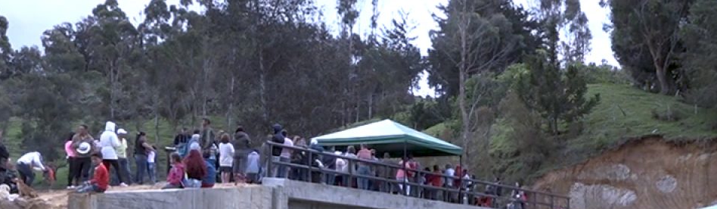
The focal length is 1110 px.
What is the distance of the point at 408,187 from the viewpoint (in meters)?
26.2

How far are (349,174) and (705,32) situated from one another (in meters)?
28.7

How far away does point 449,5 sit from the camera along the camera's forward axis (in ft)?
198

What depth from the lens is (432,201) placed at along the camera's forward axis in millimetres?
26214

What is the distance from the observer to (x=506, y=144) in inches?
1999

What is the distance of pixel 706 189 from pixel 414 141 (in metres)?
20.6

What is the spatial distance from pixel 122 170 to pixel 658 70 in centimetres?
3993

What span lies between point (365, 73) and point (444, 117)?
852 centimetres

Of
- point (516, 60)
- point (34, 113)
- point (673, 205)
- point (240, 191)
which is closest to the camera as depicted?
point (240, 191)

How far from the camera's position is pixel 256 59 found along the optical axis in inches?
1849

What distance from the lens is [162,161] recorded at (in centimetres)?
5532

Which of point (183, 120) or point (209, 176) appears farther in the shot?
point (183, 120)

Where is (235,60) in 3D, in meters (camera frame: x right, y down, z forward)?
(-5.31, -1.91, 47.90)

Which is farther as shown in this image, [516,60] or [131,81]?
[516,60]

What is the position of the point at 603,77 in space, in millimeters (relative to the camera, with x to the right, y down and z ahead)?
(14279, -1569, 65318)

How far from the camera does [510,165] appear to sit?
4849 cm

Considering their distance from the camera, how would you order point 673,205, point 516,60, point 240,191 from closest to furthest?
point 240,191
point 673,205
point 516,60

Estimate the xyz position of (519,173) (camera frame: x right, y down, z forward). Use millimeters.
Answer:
(6779, 2874, 46935)

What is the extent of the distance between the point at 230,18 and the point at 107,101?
503 inches

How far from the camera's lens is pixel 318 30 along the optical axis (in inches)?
1912

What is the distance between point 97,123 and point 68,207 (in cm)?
4114

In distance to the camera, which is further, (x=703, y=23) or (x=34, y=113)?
(x=34, y=113)

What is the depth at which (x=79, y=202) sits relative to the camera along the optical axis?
16.1 metres
